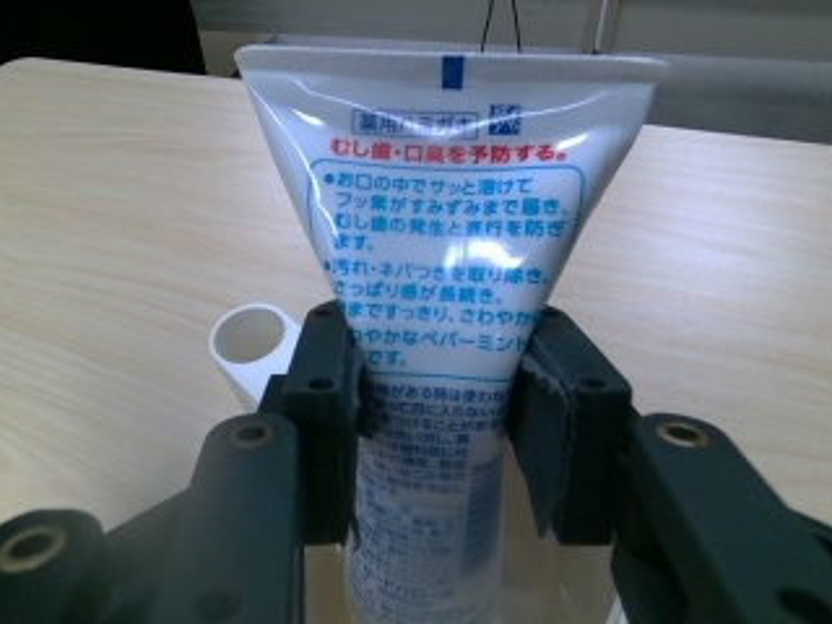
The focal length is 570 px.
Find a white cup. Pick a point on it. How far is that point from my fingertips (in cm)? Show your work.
Where the fingertips would meet: at (426, 344), depth ≈ 11.2 cm
White cup: at (253, 336), depth ≈ 15.8 cm
Ahead = object depth - fingertip depth = 15.8 - 11.2 = 4.6 cm
Right of the fingertips ≈ -4.5 cm
Down from the fingertips ≈ 0.1 cm
Total distance = √(ahead² + right² + down²) = √(4.6² + (-4.5)² + 0.1²) = 6.4 cm
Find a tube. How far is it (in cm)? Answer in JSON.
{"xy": [448, 154], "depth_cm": 8.6}
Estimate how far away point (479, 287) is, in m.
0.09
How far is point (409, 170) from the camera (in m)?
0.09
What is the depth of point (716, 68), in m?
1.26
